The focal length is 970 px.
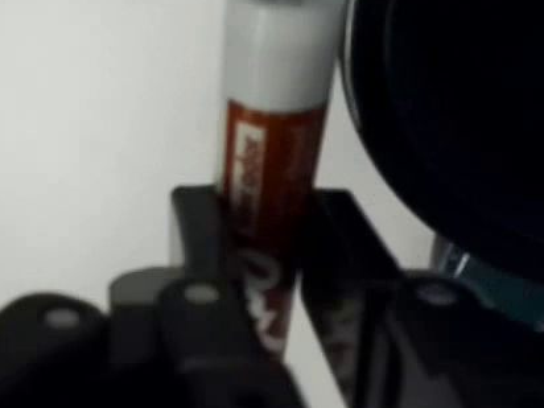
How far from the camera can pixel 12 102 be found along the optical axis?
0.329 metres

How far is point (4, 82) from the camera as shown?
32.7 cm

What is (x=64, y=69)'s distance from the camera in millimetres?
319

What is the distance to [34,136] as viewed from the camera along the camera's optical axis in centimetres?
33.3

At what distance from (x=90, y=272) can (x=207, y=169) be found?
0.064 metres

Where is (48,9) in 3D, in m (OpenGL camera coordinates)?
(-0.074, 0.064, -0.312)

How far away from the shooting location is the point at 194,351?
0.114 meters

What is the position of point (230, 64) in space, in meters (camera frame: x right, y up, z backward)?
(-0.007, 0.023, -0.156)

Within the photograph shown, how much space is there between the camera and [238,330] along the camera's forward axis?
121mm

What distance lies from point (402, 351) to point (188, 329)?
0.026 meters

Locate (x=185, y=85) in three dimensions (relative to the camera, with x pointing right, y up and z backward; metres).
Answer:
(-0.028, 0.039, -0.313)

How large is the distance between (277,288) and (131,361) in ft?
0.190

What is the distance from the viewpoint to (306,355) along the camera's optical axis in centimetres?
34.5

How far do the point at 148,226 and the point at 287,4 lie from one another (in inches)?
7.83

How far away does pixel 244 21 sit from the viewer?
0.492 feet

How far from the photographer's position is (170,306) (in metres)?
0.127
